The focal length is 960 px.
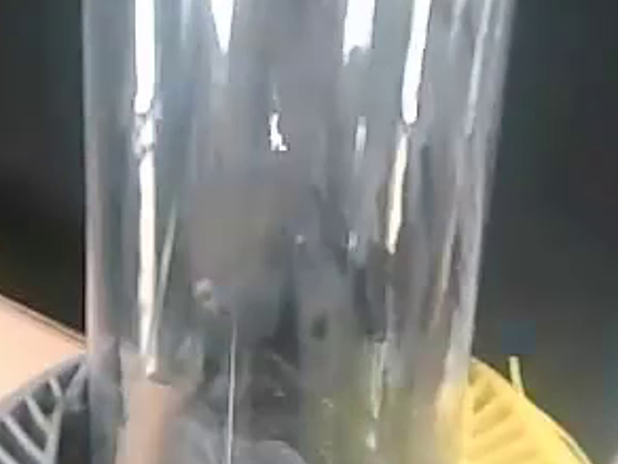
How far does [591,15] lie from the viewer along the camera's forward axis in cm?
30.8

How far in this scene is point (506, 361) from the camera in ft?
0.95

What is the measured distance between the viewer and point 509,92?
0.30m

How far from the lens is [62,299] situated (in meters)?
0.30

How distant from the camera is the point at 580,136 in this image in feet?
0.99

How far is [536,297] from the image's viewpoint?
293 mm

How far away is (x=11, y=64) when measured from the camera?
31.5cm

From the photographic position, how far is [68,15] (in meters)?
0.32

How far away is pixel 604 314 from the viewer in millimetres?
291
